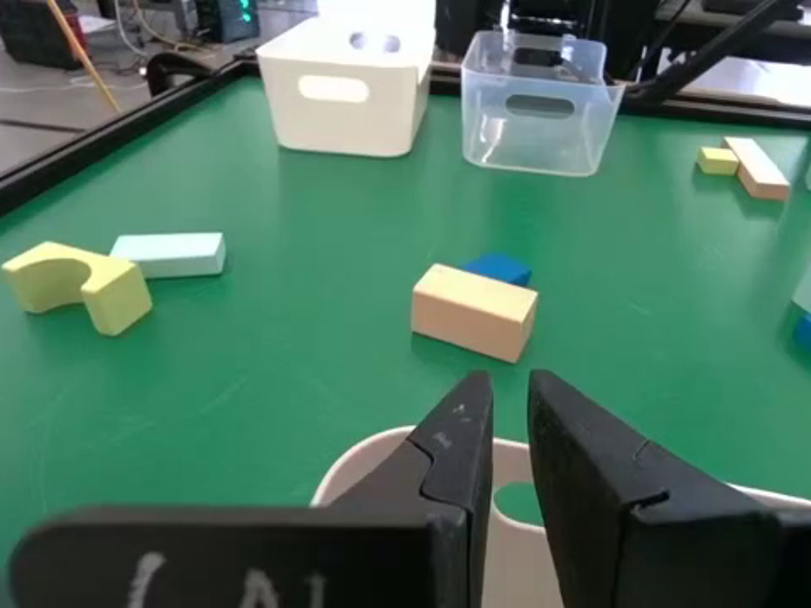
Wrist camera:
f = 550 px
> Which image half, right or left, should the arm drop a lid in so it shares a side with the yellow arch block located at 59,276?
left
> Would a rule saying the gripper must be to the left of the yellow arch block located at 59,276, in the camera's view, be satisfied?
no
